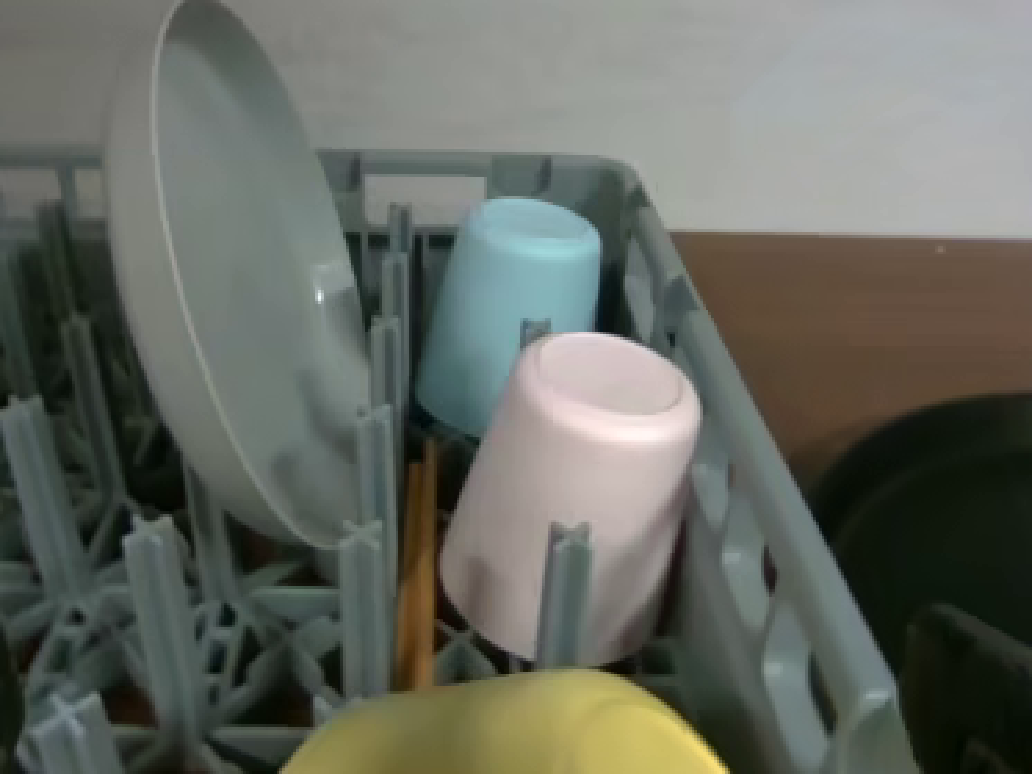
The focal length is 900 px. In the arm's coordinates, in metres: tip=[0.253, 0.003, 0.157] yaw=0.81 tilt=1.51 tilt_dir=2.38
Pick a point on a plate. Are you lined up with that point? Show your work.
Plate: pixel (231, 261)
Going straight down, the gripper lands: below the image
Offset right in the image ≈ -0.083 m
Offset up in the image ≈ 0.233 m
Image right, in the arm's axes = (cos(yaw), sin(yaw)) = (cos(0.81), sin(0.81)) = (0.689, 0.724)
Image up, in the arm's axes = (-sin(yaw), cos(yaw)) = (-0.724, 0.689)
Move = offset right · image right + offset up · image up = -0.083 · (0.689, 0.724) + 0.233 · (-0.724, 0.689) = (-0.226, 0.100) m
Goal = tip + move = (0.253, 0.003) + (-0.226, 0.100) = (0.027, 0.103) m
Length of the move = √((-0.226)² + 0.100²) = 0.247 m
Lined up (within 0.02 m)? 0.247 ≥ 0.02, so no
